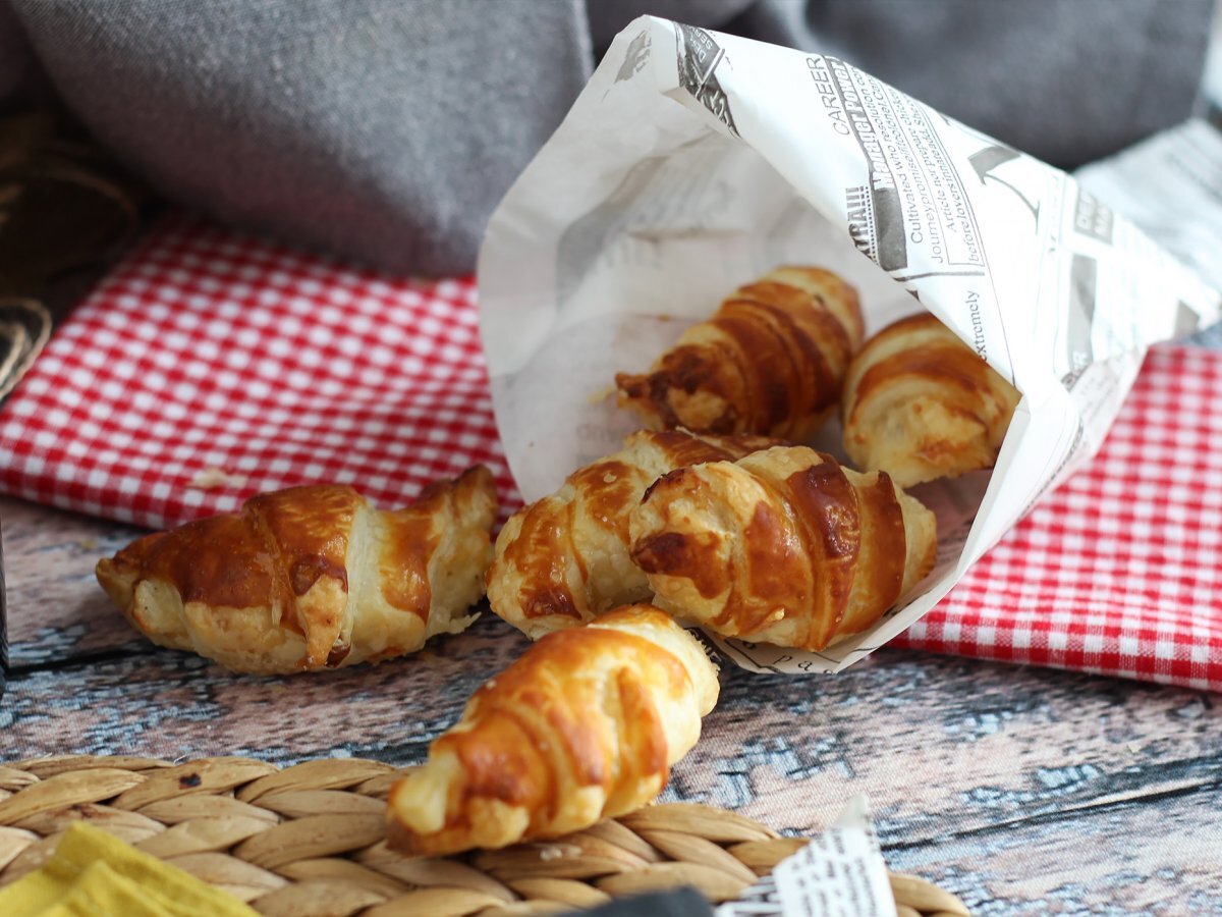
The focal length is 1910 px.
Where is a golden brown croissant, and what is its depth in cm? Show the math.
Position in the image: (310, 576)
Endpoints: (115, 601), (489, 550)
Apparent size = sqrt((489 - 115)**2 + (601 - 550)**2) = 377 px
Real size ~ 8.8 cm
Depth = focal length * real size / apparent size = 1910 * 8.8 / 377 = 44.6 cm
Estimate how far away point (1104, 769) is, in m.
0.446
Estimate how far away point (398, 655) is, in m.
0.463
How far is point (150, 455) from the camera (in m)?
0.528
